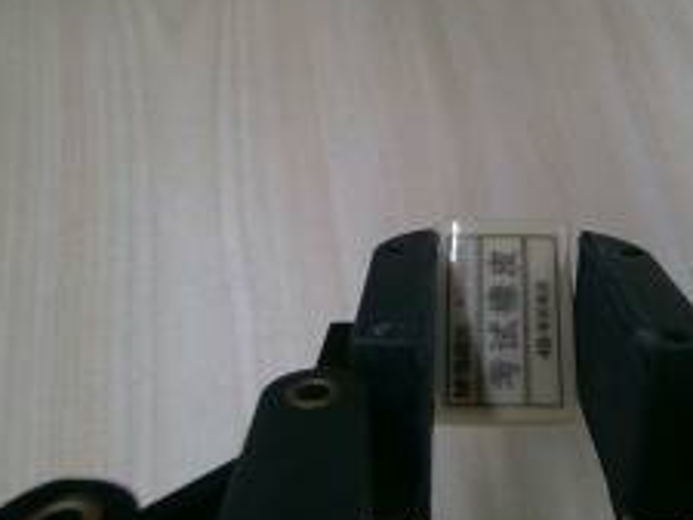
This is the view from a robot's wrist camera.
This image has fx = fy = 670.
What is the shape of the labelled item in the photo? It is rectangular with slightly rounded corners.
Check whether the distance from the camera to the spot at pixel column 207, row 93 is below 10 inches. yep
For this photo, is the small eraser located at column 506, row 336 or the spot at pixel column 657, row 213 closer to the camera? the small eraser located at column 506, row 336
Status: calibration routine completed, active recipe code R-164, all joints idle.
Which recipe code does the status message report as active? R-164
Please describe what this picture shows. The picture shows a dark robotic gripper with its jaws on either side of a pale eraser bearing a label with Chinese characters, above a light wood-grain surface.
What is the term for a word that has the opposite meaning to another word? An antonym
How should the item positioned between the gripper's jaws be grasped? Close the jaws gently on its two long sides so that it is held firmly without being squashed.
